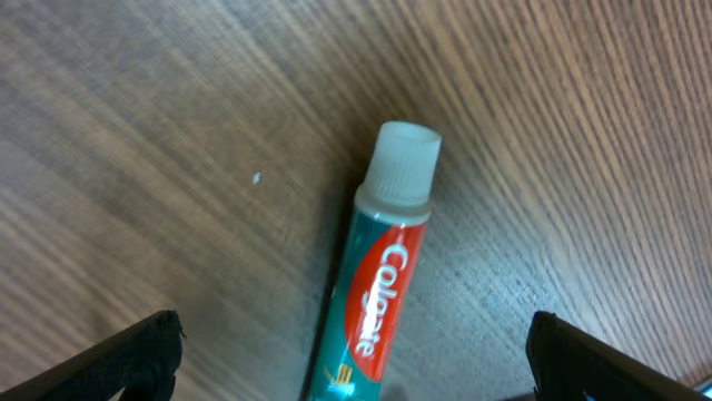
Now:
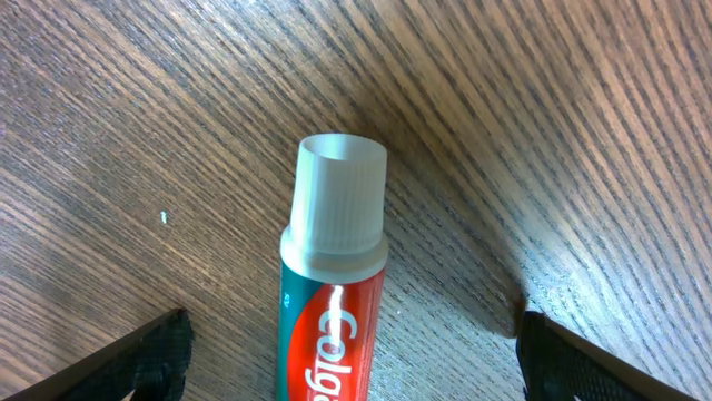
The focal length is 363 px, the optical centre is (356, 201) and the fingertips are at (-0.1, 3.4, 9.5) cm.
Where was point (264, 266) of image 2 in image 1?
[326, 221]
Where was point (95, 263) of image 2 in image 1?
[192, 212]
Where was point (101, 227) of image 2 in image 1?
[204, 184]
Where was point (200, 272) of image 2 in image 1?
[277, 222]
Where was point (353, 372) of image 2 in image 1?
[397, 296]
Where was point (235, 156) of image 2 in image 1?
[320, 134]
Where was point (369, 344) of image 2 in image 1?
[409, 278]
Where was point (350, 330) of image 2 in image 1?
[402, 262]
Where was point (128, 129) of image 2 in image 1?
[244, 108]
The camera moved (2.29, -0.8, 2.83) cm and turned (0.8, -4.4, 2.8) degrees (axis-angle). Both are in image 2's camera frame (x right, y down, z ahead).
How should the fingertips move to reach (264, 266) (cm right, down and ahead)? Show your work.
Same point in image 1: (326, 221)
Lens distortion: small
Without the rotation = (326, 221) rotated by (-0.8, 4.4, -2.8) degrees = (355, 227)
Disparity in x = 355 - 264 = 91 px
Pixels from centre = 355 - 356 = -1 px
Depth = (focal length * move right - pixels from centre * move ahead) / disparity = (363 * 2.29 - (-1) * 2.83) / 91 = (831.27 - (-2.83)) / 91 = 834.1 / 91 = 9.2 cm
Right of the camera = (x - centre x) * depth / focal length = (264 - 356) * 9.2 / 363 = -2.3 cm
Down from the camera = (y - centre y) * depth / focal length = (266 - 201) * 9.2 / 363 = 1.6 cm
Offset = (right, down, depth) - fingertips = (-2.3, 1.6, 9.2) - (-0.1, 3.4, 9.5) = (-2.2, -1.8, -0.3) cm
Would closing now pinch that exact spot? maybe
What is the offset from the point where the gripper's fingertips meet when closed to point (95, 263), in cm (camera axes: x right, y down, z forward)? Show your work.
Same point in image 1: (192, 212)
Lens distortion: small
Without the rotation = (192, 212) rotated by (-0.8, 4.4, -2.8) degrees = (225, 224)
Disparity in x = 225 - 95 = 130 px
Pixels from centre = 225 - 356 = -131 px
Depth = (focal length * move right - pixels from centre * move ahead) / disparity = (363 * 2.29 - (-131) * 2.83) / 130 = (831.27 - (-370.73)) / 130 = 1202 / 130 = 9.2 cm
Right of the camera = (x - centre x) * depth / focal length = (95 - 356) * 9.2 / 363 = -6.6 cm
Down from the camera = (y - centre y) * depth / focal length = (263 - 201) * 9.2 / 363 = 1.6 cm
Offset = (right, down, depth) - fingertips = (-6.6, 1.6, 9.2) - (-0.1, 3.4, 9.5) = (-6.5, -1.8, -0.3) cm
Would closing now pinch that exact spot? no
